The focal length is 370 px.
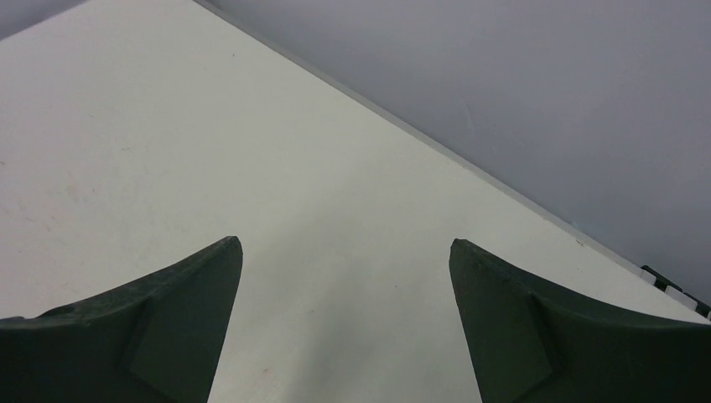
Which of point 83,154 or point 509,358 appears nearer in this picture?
point 509,358

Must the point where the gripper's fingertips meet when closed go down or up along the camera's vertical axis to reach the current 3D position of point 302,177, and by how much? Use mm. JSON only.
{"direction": "up", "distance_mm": 38}

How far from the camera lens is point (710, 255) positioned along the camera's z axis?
0.833 ft

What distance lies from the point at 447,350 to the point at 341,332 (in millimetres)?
71

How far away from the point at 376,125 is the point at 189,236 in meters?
0.188

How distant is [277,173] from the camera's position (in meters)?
0.315

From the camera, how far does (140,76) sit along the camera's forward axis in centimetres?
37.8

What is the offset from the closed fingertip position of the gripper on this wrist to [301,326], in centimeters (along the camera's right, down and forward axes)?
(-3.2, 6.7, 9.8)

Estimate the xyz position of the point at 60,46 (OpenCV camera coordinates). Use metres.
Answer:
(-0.327, -0.172, 0.402)

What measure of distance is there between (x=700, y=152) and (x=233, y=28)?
440 mm

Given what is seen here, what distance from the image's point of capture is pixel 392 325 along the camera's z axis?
0.811 feet

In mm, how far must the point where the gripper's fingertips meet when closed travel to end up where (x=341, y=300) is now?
119

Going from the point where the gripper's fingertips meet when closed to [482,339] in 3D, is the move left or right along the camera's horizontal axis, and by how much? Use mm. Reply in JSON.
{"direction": "right", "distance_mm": 43}

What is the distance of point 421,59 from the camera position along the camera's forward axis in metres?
0.318

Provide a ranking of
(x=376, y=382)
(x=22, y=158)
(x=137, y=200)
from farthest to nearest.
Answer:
(x=22, y=158), (x=137, y=200), (x=376, y=382)

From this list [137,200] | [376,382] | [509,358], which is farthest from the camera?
[137,200]

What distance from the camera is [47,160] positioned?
321 millimetres

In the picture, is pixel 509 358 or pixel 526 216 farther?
pixel 526 216

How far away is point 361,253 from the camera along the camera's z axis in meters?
0.275

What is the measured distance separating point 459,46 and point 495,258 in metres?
0.220

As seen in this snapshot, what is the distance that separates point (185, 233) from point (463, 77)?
0.257 meters

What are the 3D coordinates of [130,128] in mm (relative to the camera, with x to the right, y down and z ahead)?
(-210, -69, 341)

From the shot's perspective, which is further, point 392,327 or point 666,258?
point 666,258

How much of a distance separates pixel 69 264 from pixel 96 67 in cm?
23.0

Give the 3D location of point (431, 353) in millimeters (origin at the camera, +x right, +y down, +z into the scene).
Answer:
(52, 100, 238)

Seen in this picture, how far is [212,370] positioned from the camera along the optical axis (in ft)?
0.384

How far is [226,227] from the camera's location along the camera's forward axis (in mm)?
287
